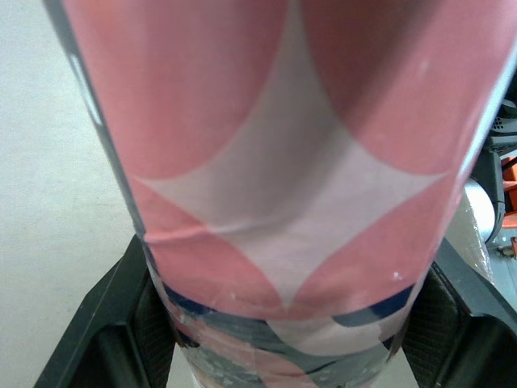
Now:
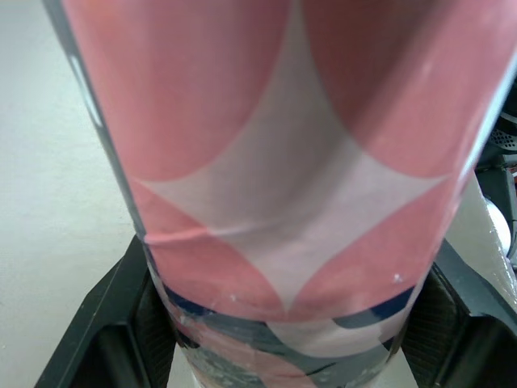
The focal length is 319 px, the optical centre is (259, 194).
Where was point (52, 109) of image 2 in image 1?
[23, 87]
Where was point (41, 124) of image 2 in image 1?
[11, 104]
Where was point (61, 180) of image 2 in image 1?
[35, 162]
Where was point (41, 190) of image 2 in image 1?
[13, 173]
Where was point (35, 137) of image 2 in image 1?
[5, 116]
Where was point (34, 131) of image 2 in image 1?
[4, 110]
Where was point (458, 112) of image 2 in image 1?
moved
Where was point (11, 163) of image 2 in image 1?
out of view
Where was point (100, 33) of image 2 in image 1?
on the gripper
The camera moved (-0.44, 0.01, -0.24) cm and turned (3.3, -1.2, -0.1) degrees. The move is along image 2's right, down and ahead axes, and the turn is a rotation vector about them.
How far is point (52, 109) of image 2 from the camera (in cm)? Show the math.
Match in image 1: (23, 87)
Lens distortion: small
Corrected for the turn = (23, 87) rotated by (-3.3, 1.2, 0.1) degrees = (37, 108)
Parallax in x = 37 - 52 = -15 px
Pixels from centre = 37 - 259 = -222 px
Depth = (focal length × move right - pixels from centre × move ahead) / parallax = (319 × (-0.44) - (-222) × (-0.24)) / (-15) = (-140.36 - 53.28) / (-15) = -193.64 / (-15) = 12.9 cm
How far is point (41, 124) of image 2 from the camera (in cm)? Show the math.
Match in image 1: (11, 104)
Lens distortion: small
Corrected for the turn = (11, 104) rotated by (-3.3, 1.2, 0.1) degrees = (25, 124)
Parallax in x = 25 - 41 = -16 px
Pixels from centre = 25 - 259 = -234 px
Depth = (focal length × move right - pixels from centre × move ahead) / parallax = (319 × (-0.44) - (-234) × (-0.24)) / (-16) = (-140.36 - 56.16) / (-16) = -196.52 / (-16) = 12.3 cm
